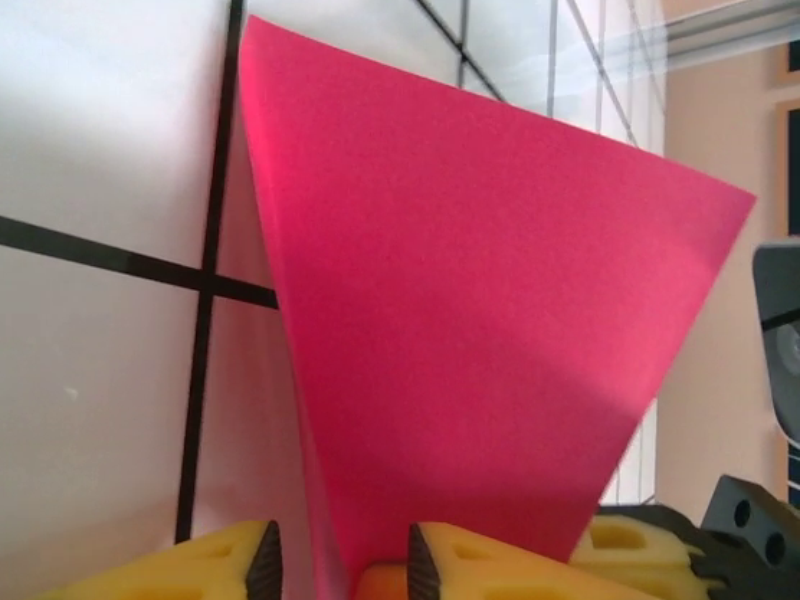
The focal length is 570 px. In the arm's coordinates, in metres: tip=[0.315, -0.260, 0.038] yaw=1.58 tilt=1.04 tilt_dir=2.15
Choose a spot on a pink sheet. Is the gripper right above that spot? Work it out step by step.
Pink sheet: at (494, 272)
Spot straight below the gripper: (227, 519)
Gap right in the image ≈ 0.024 m
Gap up in the image ≈ 0.047 m
Image right, in the arm's axes = (cos(yaw), sin(yaw)) = (cos(1.58), sin(1.58)) = (-0.009, 1.000)
Image up, in the arm's axes = (-sin(yaw), cos(yaw)) = (-1.000, -0.009)
Move = gap right × image right + gap up × image up = 0.024 × (-0.009, 1.000) + 0.047 × (-1.000, -0.009) = (-0.047, 0.024) m
Goal = tip + move = (0.315, -0.260) + (-0.047, 0.024) = (0.268, -0.236) m
Length of the move = √((-0.047)² + 0.024²) = 0.053 m
Lined up (within 0.02 m)? 0.053 ≥ 0.02, so no
